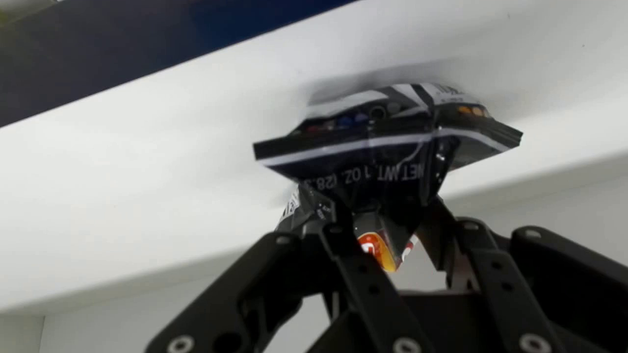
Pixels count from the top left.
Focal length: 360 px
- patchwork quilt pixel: Not in view.
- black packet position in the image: <387, 152>
